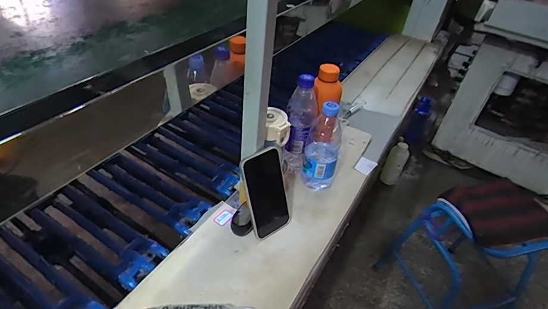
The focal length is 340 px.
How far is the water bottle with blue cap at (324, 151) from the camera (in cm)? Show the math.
Edges: (332, 101), (314, 190)
Actual size across the view ~ 18.9 cm
Apparent size = sqrt((332 - 314)**2 + (190 - 101)**2) = 91 px
Depth = focal length * actual size / apparent size = 340 * 18.9 / 91 = 70.6 cm
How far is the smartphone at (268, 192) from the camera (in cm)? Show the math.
Edges: (259, 151), (270, 234)
Actual size across the view ~ 15.2 cm
Apparent size = sqrt((270 - 259)**2 + (234 - 151)**2) = 84 px
Depth = focal length * actual size / apparent size = 340 * 15.2 / 84 = 61.5 cm
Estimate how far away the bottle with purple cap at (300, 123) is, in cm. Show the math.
Edges: (304, 73), (297, 171)
Actual size across the view ~ 20.9 cm
Apparent size = sqrt((304 - 297)**2 + (171 - 73)**2) = 98 px
Depth = focal length * actual size / apparent size = 340 * 20.9 / 98 = 72.5 cm
